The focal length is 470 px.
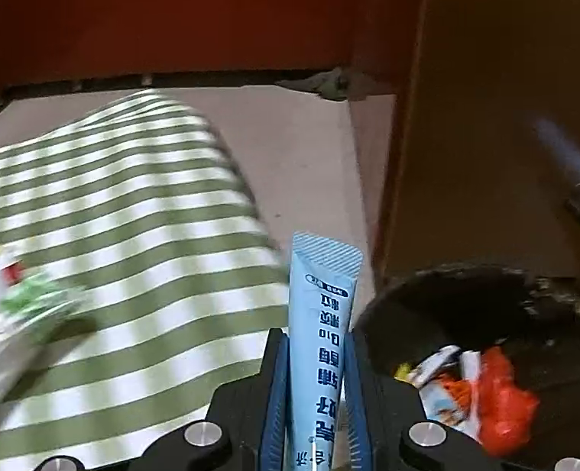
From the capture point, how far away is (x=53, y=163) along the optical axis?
1.037 feet

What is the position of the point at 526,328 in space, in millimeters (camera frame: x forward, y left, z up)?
(397, -221, -88)

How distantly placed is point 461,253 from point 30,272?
79.8 cm

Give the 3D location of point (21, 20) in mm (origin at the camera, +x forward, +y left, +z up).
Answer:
(1550, 1110, 862)

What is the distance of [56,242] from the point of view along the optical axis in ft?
0.82

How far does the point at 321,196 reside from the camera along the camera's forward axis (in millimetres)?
1244

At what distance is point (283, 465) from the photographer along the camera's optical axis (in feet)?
0.32

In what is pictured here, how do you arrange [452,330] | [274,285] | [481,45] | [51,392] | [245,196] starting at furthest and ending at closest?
[481,45] > [452,330] > [245,196] > [274,285] > [51,392]

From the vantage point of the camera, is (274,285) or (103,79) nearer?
(274,285)

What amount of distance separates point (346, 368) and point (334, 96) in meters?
1.68

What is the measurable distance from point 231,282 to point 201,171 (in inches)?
4.21

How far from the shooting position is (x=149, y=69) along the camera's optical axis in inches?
68.64

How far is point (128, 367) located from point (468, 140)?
26.05 inches

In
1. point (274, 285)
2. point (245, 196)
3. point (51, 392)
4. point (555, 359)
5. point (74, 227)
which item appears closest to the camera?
point (51, 392)

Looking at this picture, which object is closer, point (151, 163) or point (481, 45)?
point (151, 163)

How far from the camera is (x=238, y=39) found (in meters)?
1.67

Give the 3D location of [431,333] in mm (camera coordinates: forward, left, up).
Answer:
(418, -131, -91)

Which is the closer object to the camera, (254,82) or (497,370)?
(497,370)

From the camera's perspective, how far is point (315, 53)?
1.71 m

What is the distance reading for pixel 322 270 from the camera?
0.444 feet

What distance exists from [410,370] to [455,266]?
10.2cm

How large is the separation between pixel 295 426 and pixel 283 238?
101.8 centimetres

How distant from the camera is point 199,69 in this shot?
1.75m
